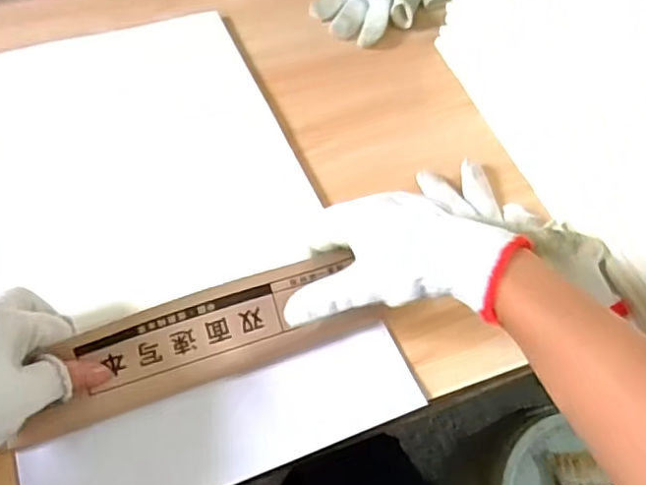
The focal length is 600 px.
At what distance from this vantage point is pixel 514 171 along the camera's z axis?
0.556 m

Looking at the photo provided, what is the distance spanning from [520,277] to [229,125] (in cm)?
31.1

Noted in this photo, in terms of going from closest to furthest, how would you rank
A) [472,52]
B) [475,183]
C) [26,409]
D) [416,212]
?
[26,409] → [416,212] → [475,183] → [472,52]

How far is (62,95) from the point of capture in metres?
0.539

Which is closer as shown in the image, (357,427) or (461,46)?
(357,427)

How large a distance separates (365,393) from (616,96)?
295mm

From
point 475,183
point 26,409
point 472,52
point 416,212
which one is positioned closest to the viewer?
point 26,409

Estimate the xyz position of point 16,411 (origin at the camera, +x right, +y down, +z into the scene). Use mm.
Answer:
(-170, 94, 326)

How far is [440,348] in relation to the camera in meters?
0.447

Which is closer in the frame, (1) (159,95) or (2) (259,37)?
(1) (159,95)

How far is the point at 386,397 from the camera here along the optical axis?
16.43 inches

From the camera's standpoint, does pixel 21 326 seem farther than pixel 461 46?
No

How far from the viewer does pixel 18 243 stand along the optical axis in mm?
449

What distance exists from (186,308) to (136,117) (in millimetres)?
224

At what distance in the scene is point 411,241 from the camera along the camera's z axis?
371 millimetres

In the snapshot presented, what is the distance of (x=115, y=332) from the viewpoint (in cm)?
38.3

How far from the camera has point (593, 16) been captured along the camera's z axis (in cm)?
46.7

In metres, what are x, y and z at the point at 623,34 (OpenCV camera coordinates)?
(0.220, -0.152, 0.449)

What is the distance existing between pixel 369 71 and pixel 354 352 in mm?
304

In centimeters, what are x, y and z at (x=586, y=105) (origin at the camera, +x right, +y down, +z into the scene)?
(21.4, -11.1, 49.6)

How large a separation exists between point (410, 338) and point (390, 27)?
14.02 inches

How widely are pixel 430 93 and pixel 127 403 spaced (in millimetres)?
400

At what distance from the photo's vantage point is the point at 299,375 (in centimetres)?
42.4
